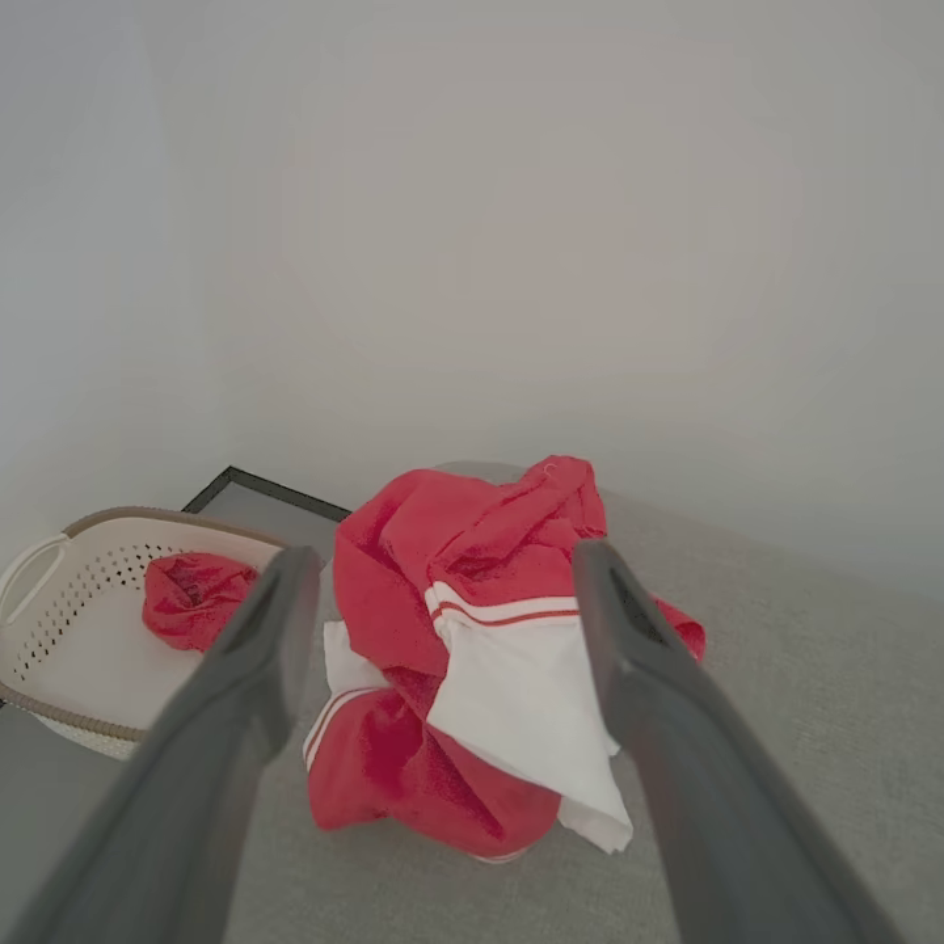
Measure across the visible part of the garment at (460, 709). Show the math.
Actual size: about 20.1 cm
Endpoints: (441, 472), (473, 854)
Apparent size = sqrt((473 - 441)^2 + (854 - 472)^2) = 383 px
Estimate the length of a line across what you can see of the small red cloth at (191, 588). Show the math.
Actual size: about 10.6 cm
Endpoints: (158, 635), (216, 554)
Apparent size = sqrt((216 - 158)^2 + (635 - 554)^2) = 100 px
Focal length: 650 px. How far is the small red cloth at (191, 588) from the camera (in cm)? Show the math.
Depth = focal length * actual size / apparent size = 650 * 10.6 / 100 = 68.9 cm
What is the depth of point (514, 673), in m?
0.295
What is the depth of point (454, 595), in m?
0.299
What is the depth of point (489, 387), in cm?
67.9
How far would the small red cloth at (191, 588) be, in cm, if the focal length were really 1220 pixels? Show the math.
Depth = focal length * actual size / apparent size = 1220 * 10.6 / 100 = 129.3 cm
